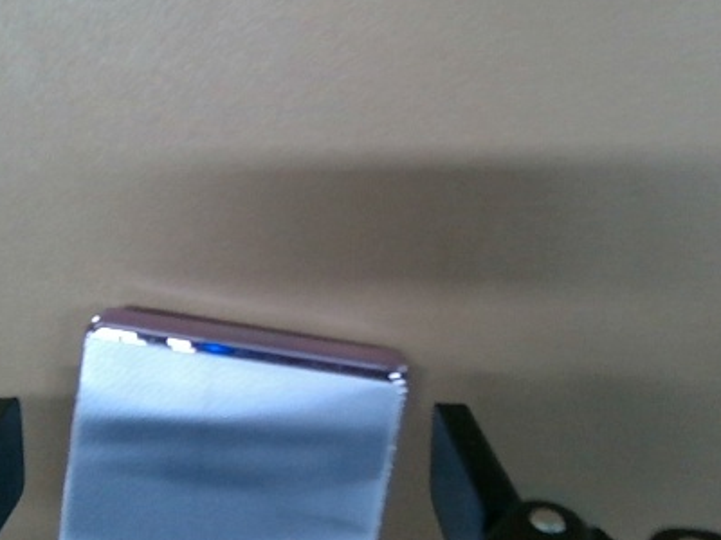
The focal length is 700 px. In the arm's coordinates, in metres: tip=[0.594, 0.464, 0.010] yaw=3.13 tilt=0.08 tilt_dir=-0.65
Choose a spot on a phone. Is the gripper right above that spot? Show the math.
Phone: pixel (231, 470)
Where the gripper would land: (234, 420)
Gap right in the image ≈ 0.000 m
Gap up in the image ≈ -0.011 m
Image right, in the arm's axes = (cos(yaw), sin(yaw)) = (cos(3.13), sin(3.13)) = (-1.000, 0.012)
Image up, in the arm's axes = (-sin(yaw), cos(yaw)) = (-0.012, -1.000)
Move = gap right × image right + gap up × image up = 0.000 × (-1.000, 0.012) + (-0.011) × (-0.012, -1.000) = (0.000, 0.011) m
Goal = tip + move = (0.594, 0.464) + (0.000, 0.011) = (0.594, 0.475) m
Length of the move = √(0.000² + 0.011²) = 0.011 m
Lined up (within 0.02 m)? 0.011 < 0.02, so yes
